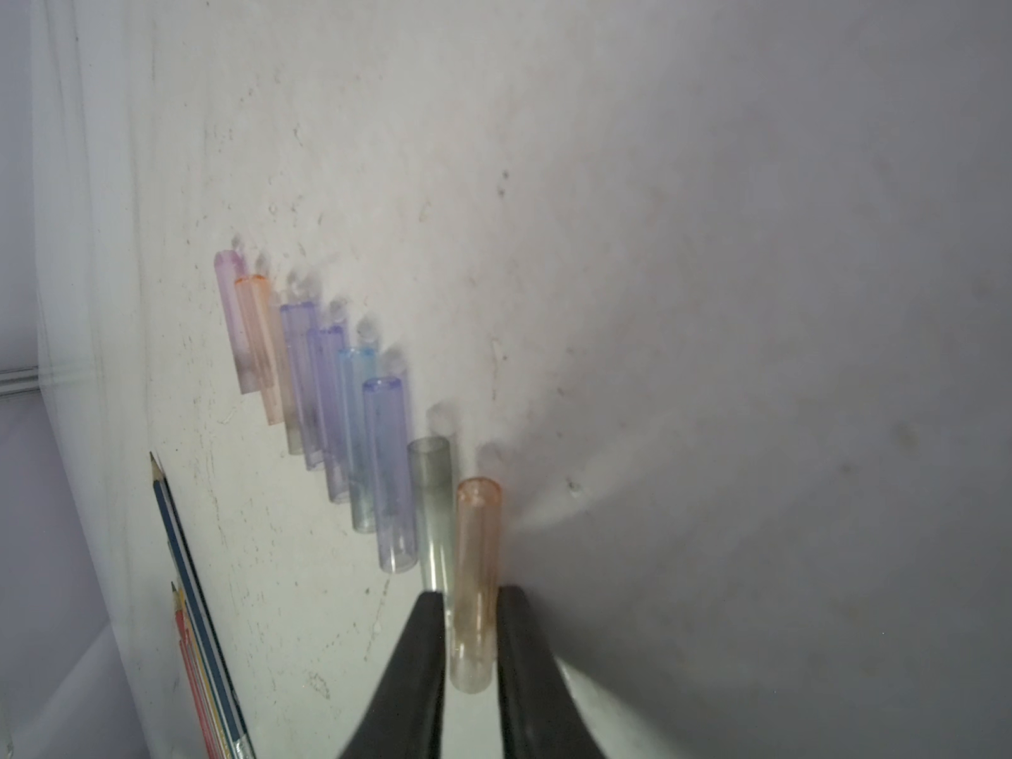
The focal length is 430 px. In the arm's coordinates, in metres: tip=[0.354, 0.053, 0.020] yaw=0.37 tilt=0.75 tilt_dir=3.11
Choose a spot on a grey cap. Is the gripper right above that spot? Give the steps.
Grey cap: pixel (434, 506)
Spot straight below the gripper: (471, 611)
Gap right in the picture ≈ -0.014 m
Gap up in the picture ≈ 0.017 m
Picture right, in the arm's axes = (cos(yaw), sin(yaw)) = (cos(0.37), sin(0.37)) = (0.932, 0.362)
Picture up, in the arm's axes = (-sin(yaw), cos(yaw)) = (-0.362, 0.932)
Move = gap right × picture right + gap up × picture up = -0.014 × (0.932, 0.362) + 0.017 × (-0.362, 0.932) = (-0.019, 0.011) m
New position = tip + move = (0.354, 0.053) + (-0.019, 0.011) = (0.335, 0.064) m
Length of the move = √((-0.019)² + 0.011²) = 0.022 m
Lined up (within 0.02 m)? 0.022 ≥ 0.02, so no
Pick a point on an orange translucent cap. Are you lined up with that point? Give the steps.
Orange translucent cap: pixel (477, 558)
Spot straight below the gripper: (471, 611)
Gap right in the picture ≈ 0.000 m
Gap up in the picture ≈ 0.012 m
Picture right, in the arm's axes = (cos(yaw), sin(yaw)) = (cos(0.37), sin(0.37)) = (0.932, 0.362)
Picture up, in the arm's axes = (-sin(yaw), cos(yaw)) = (-0.362, 0.932)
Move = gap right × picture right + gap up × picture up = 0.000 × (0.932, 0.362) + 0.012 × (-0.362, 0.932) = (-0.004, 0.011) m
New position = tip + move = (0.354, 0.053) + (-0.004, 0.011) = (0.350, 0.064) m
Length of the move = √((-0.004)² + 0.011²) = 0.012 m
Lined up (within 0.02 m)? 0.012 < 0.02, so yes
